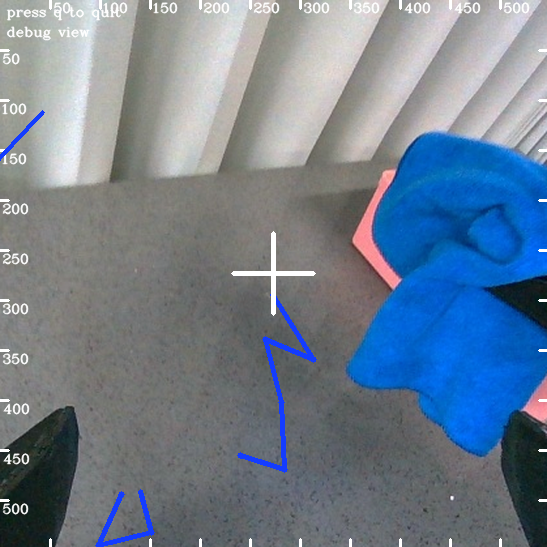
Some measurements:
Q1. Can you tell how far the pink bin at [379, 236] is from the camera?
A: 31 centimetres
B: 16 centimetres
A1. A: 31 centimetres

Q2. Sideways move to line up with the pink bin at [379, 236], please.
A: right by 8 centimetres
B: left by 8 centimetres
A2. A: right by 8 centimetres

